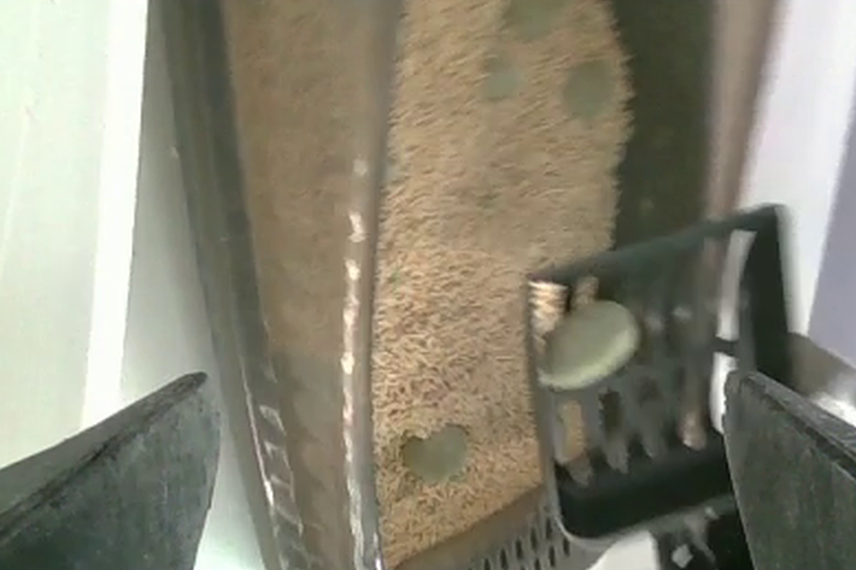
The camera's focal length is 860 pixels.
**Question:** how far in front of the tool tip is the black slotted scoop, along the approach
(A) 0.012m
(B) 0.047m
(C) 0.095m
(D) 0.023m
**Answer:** C

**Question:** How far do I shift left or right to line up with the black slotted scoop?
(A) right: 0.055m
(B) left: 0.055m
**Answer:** A

